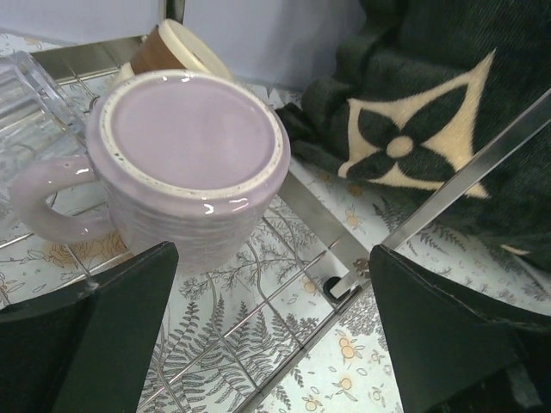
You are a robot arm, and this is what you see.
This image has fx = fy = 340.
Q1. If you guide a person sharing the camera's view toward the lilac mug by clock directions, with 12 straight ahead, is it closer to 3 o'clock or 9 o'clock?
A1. 9 o'clock

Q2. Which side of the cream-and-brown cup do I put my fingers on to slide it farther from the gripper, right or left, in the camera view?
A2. right

